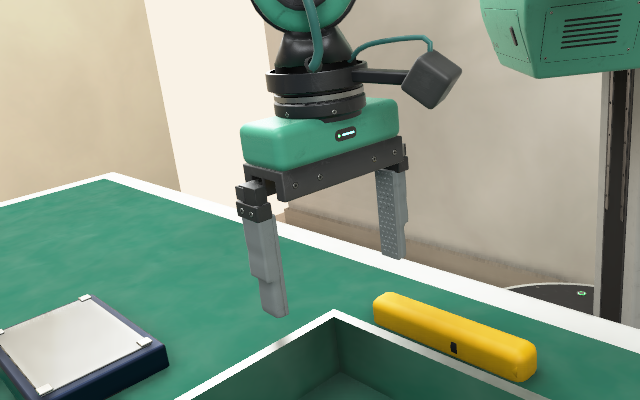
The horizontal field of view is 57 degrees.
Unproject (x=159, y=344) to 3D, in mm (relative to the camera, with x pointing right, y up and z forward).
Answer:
(-126, -114, 461)

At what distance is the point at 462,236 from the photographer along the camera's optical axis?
6.937 ft

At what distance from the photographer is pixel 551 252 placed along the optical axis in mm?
1866

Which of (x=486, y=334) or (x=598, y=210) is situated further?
(x=598, y=210)

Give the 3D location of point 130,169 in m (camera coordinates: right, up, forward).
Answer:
(-0.535, 0.086, 1.654)

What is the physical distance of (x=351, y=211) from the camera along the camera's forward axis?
2526mm

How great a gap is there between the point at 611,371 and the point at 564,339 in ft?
0.15

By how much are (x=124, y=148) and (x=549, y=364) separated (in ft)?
4.70

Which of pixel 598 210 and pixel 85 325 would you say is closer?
pixel 85 325

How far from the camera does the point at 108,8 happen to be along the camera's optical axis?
5.059ft

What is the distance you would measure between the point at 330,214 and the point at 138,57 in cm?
124.6

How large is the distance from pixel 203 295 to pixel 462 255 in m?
1.67

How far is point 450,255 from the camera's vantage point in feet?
7.03

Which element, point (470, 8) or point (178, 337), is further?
point (470, 8)

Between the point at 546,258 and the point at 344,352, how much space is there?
5.342 ft

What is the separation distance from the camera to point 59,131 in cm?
150.8

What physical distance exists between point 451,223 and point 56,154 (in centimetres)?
133.1

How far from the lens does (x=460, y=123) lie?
6.495ft

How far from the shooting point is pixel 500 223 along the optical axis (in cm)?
197.7

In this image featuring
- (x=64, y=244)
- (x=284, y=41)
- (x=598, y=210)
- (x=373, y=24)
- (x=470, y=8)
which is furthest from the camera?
(x=373, y=24)

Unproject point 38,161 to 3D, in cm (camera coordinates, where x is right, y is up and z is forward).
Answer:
(-71.3, 9.8, 148.6)

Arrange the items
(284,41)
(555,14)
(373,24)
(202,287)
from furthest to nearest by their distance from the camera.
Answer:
1. (373,24)
2. (555,14)
3. (202,287)
4. (284,41)

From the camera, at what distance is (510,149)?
1.87 meters
